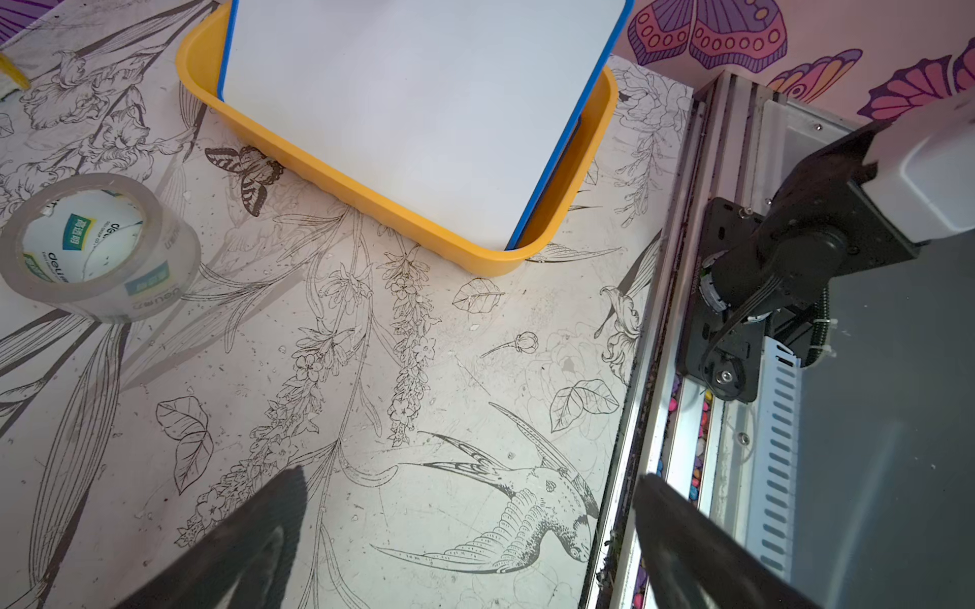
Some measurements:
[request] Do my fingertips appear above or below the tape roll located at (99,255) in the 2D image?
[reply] below
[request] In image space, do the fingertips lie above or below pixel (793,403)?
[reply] below
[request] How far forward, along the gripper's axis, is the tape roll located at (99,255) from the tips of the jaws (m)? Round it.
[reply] 0.22 metres
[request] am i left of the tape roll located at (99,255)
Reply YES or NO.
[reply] NO
